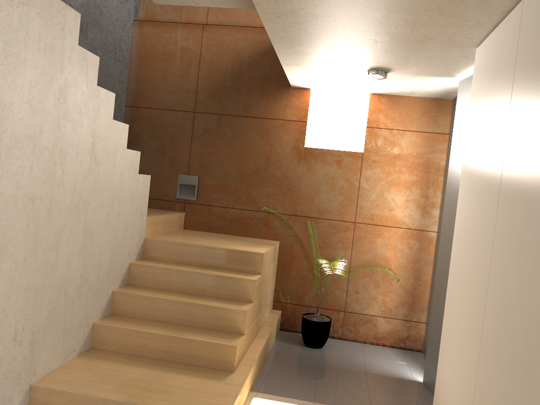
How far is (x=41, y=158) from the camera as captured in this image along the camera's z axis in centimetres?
255

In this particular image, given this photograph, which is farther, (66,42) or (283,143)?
(283,143)

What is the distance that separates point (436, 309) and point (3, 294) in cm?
306

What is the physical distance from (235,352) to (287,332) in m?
1.77

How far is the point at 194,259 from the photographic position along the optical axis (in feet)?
13.0

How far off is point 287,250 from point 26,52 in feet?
10.3

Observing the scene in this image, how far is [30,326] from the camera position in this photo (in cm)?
261

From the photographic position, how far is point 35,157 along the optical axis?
98.0 inches

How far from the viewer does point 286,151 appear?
484cm

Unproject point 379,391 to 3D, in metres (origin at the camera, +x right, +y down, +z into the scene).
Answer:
(0.85, 1.46, 3.62)

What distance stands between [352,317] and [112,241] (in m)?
2.56

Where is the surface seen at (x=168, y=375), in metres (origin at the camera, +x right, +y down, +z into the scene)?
(-0.65, 1.11, 2.99)

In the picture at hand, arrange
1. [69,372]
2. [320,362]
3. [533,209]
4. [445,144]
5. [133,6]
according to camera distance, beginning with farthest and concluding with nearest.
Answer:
1. [133,6]
2. [445,144]
3. [320,362]
4. [69,372]
5. [533,209]

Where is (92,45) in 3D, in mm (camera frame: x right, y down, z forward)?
(-1650, -1455, 4337)

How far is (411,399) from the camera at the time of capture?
353 cm

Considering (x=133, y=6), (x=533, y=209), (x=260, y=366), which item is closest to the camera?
(x=533, y=209)

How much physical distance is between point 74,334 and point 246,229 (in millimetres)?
2188

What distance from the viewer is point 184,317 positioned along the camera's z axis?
11.4 feet

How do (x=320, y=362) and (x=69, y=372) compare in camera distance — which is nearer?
(x=69, y=372)

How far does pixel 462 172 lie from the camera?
304 cm

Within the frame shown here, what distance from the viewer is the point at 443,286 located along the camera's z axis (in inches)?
145

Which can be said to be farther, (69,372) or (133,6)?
(133,6)

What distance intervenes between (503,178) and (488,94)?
658 millimetres
